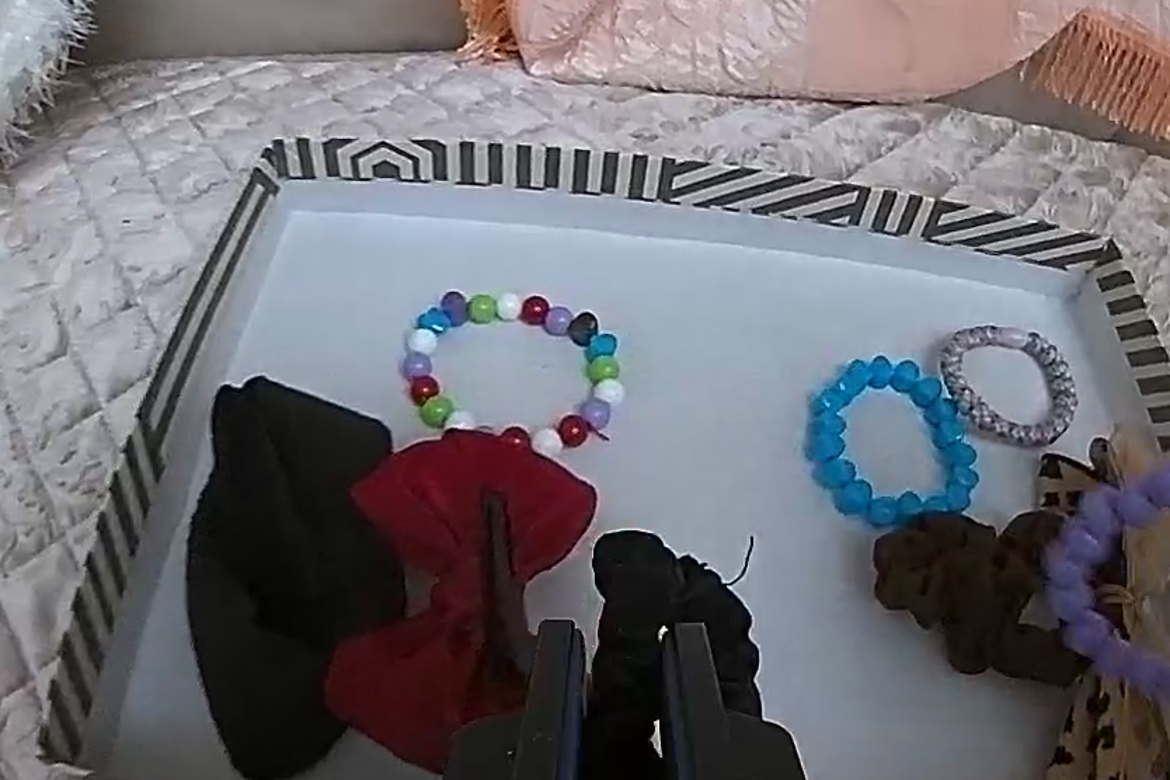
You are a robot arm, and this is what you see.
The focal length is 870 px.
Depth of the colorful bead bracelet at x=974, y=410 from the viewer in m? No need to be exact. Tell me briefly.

It's about 0.27 meters away.

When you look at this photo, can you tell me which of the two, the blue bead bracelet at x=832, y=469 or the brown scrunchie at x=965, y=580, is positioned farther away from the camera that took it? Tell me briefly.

the blue bead bracelet

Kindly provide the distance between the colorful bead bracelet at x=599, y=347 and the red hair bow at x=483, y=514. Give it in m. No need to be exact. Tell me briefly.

About 0.09 meters, straight-line.

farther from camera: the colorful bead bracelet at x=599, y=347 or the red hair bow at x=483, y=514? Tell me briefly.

The more distant is the colorful bead bracelet.

